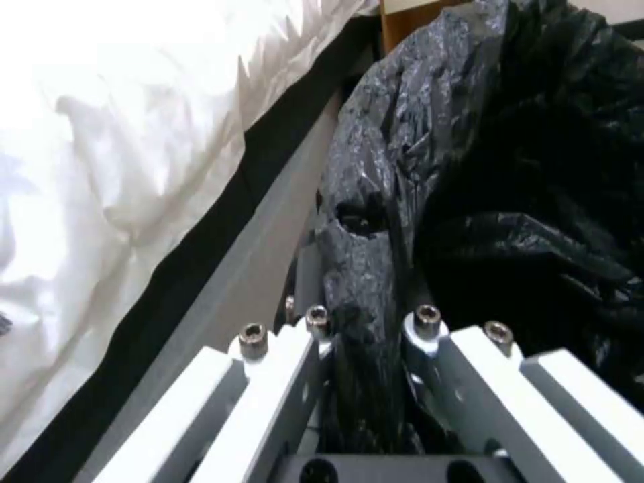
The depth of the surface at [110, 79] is 33.8 cm.
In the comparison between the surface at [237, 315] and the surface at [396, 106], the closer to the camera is the surface at [396, 106].
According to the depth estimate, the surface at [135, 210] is 36.9 cm from the camera.
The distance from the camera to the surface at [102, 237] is 34.0 cm.
